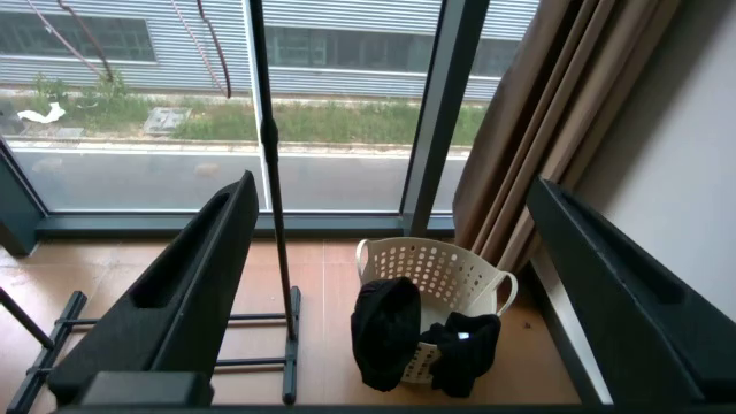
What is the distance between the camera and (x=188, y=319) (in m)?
0.098

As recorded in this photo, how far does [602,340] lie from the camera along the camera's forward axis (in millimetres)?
107

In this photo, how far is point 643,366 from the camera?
3.58 inches
